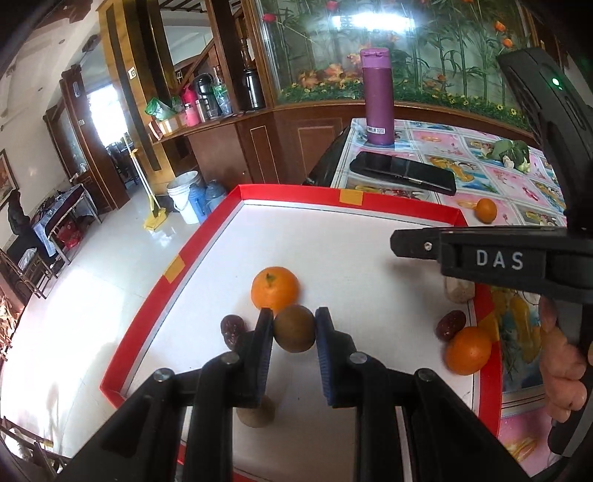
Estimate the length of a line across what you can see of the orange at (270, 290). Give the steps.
Actual span ≈ 3.4 cm
Opposite edges: (252, 301), (295, 277)
Apparent span = √((295 - 252)² + (301 - 277)²) = 49 px
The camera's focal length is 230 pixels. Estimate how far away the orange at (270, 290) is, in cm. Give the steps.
Depth = focal length × actual span / apparent span = 230 × 3.4 / 49 = 16.0 cm
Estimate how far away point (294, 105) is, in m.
1.15
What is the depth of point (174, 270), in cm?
18.2
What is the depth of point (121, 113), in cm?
131.4
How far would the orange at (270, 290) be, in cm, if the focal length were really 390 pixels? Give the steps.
Depth = focal length × actual span / apparent span = 390 × 3.4 / 49 = 27.1 cm
